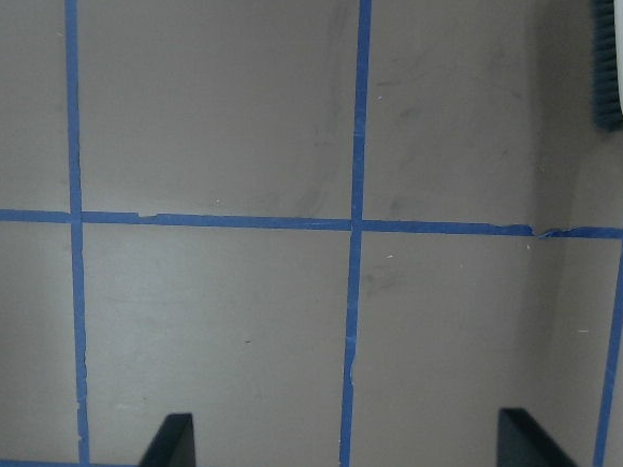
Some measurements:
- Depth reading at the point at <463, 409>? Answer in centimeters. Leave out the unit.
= 45.8
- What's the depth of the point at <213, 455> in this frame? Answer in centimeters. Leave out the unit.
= 46.5
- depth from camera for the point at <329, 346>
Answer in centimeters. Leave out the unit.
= 45.0
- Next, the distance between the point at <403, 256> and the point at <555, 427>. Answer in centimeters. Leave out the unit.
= 21.9
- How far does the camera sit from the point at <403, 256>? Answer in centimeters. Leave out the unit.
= 43.8
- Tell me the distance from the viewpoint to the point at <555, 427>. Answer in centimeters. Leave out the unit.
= 46.0
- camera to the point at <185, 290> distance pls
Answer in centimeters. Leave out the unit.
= 44.3
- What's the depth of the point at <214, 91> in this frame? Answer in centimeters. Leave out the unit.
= 41.8
